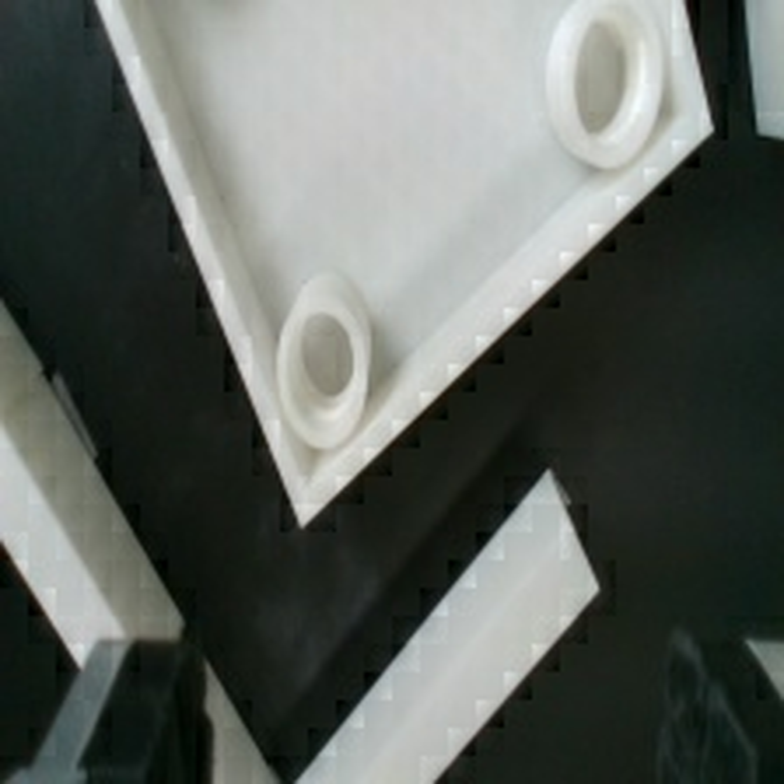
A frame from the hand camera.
Input: Measure how far the round corner socket near column 323, row 418 and the white bar near column 533, row 575 are from each other. In centimeters, please. Just the number.
Output: 8.9
Input: How wide is the round corner socket near column 323, row 418, for grasping purposes? In centimeters, please. Just the number.
Output: 3.2
Input: Depth to the white bar near column 533, row 575, please. In centimeters, please. Just the number.
Output: 21.6
Input: The round corner socket near column 323, row 418 is how far from the camera? In centimeters, please. Just the number.
Output: 20.4
